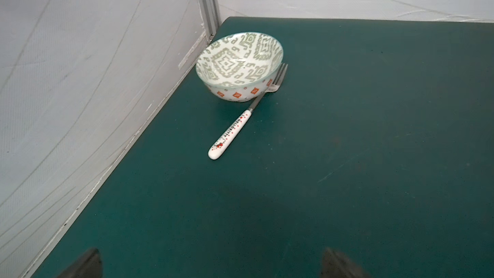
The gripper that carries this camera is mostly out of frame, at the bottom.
The gripper tips — how far from the patterned bowl near (239, 68)? (Unit: centimetres) Leave out the unit.
31.7
how far away is the fork near (231, 133) from the camera in this shot
(Unit: centimetres) Leave out the unit.
29.2
sideways offset the fork near (231, 133) vs gripper
(Unit: centimetres) Leave out the unit. Count right as positive.
2.0
